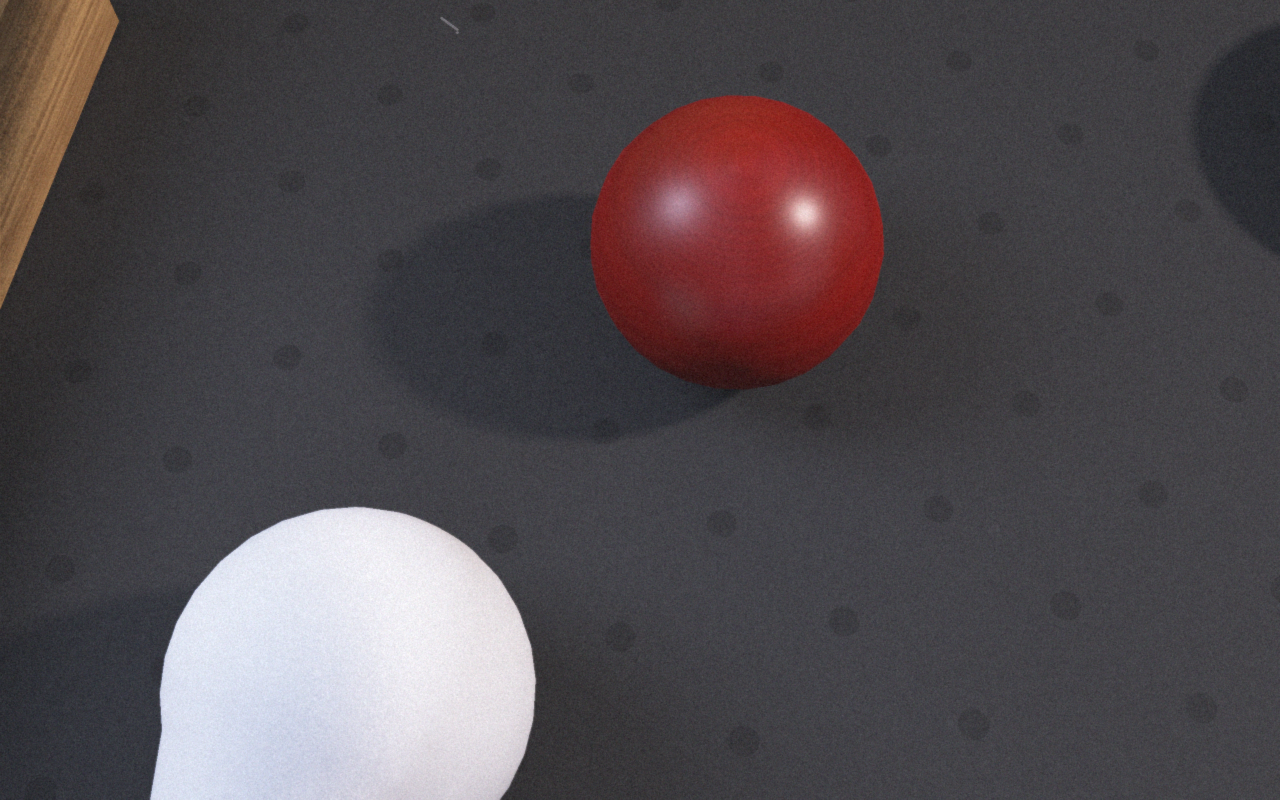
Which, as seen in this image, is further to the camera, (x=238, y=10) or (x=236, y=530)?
(x=238, y=10)

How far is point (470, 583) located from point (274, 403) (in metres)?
0.07

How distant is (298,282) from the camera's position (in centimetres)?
25.3

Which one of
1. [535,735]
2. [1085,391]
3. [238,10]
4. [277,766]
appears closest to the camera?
[277,766]

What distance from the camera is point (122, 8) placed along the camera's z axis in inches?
10.87

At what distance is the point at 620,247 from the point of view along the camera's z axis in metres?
0.22

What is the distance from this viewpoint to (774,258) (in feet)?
0.69

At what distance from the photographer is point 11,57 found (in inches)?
9.44

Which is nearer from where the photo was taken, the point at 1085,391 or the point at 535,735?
the point at 535,735

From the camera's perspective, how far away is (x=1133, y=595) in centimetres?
23.1

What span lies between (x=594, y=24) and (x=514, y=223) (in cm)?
4.2

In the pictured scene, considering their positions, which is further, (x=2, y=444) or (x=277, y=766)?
(x=2, y=444)

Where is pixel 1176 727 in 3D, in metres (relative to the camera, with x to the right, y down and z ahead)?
(0.076, 0.046, 0.223)

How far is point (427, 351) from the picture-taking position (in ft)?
0.81

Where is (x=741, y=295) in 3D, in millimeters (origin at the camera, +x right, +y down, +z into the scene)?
(14, -14, 212)

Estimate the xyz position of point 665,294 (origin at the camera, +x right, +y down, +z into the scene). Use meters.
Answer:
(0.003, -0.014, 0.215)

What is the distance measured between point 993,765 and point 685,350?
0.237 feet

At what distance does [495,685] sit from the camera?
18.9 cm

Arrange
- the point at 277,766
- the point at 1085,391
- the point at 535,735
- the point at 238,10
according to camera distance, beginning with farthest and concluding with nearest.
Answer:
the point at 238,10, the point at 1085,391, the point at 535,735, the point at 277,766

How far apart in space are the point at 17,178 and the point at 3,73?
0.02 m

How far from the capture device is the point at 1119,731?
22.2 centimetres

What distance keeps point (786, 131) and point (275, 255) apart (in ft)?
0.29

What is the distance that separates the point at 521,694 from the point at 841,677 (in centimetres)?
5.4
